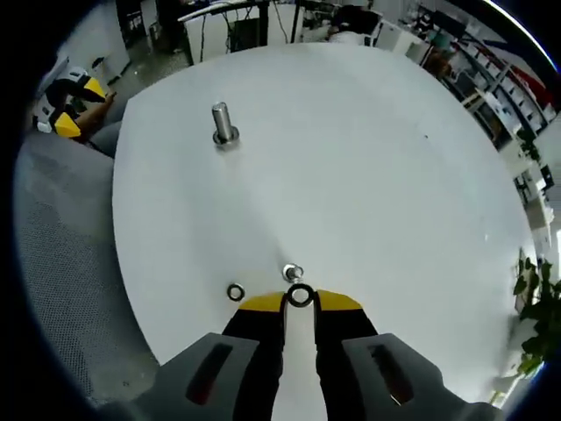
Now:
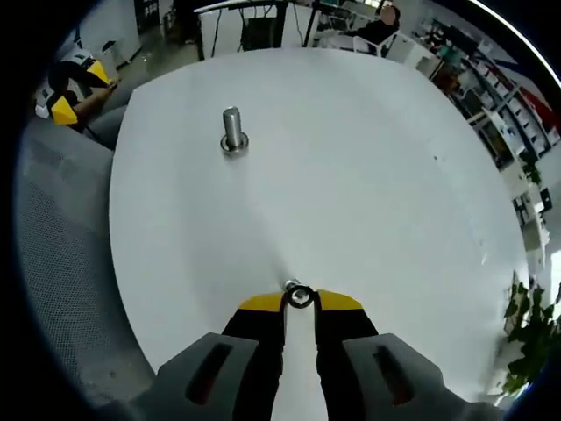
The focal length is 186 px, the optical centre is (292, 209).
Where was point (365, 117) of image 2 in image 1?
[354, 104]
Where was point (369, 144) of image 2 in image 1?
[359, 129]
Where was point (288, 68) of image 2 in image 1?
[276, 64]
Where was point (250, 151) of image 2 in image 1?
[242, 144]
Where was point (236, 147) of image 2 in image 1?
[227, 140]
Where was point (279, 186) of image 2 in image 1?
[271, 174]
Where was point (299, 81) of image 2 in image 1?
[287, 75]
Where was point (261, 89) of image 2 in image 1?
[250, 86]
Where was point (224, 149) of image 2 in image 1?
[217, 143]
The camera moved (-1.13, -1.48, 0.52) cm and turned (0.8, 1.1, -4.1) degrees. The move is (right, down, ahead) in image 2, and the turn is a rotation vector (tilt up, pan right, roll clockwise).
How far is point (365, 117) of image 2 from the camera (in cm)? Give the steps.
Match in image 1: (354, 104)
Lens distortion: too large to triangulate
Depth by eye ≈ 29.9 cm
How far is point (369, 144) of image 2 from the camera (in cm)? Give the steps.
Match in image 1: (359, 129)
Lens distortion: too large to triangulate
Depth by eye ≈ 27.1 cm
